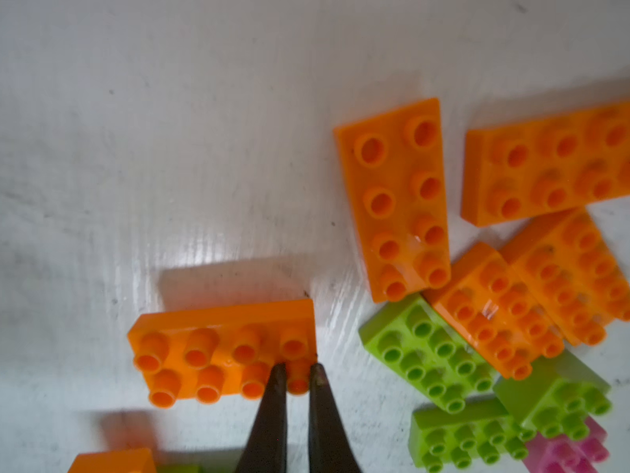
(1) A horizontal line sweeps up the photo from the bottom edge. Which of the small green brick located at (408, 337) or the orange brick located at (390, 146) does it touch first?
Solution: the small green brick
(2) When listing objects in order starting from the image's right edge, does the small green brick located at (408, 337) come before or after the gripper?
Solution: before
(3) If the image is covered over from the top downward, is the small green brick located at (408, 337) hidden before the orange brick located at (390, 146)?
Solution: no
